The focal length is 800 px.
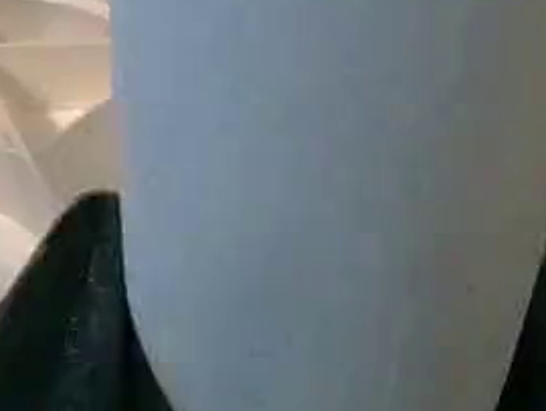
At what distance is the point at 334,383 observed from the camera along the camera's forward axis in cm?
6.3

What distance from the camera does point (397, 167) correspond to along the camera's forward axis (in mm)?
54

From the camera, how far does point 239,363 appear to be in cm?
6.4

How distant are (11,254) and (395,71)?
0.257 m

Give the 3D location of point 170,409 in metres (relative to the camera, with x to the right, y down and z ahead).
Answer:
(-0.009, 0.018, 0.071)

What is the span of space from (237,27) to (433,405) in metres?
0.035

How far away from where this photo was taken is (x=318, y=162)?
2.11 inches

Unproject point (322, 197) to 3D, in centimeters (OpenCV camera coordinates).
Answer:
(0.3, -0.1, 5.5)

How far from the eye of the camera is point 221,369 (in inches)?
2.55

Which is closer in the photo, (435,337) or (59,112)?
(435,337)

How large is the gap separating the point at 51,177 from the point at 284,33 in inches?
10.24

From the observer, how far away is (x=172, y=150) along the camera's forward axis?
5.9cm

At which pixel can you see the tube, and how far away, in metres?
[362, 47], 0.050 metres

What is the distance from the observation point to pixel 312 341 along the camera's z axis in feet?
0.199

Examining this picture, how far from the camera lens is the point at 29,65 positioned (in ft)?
1.195
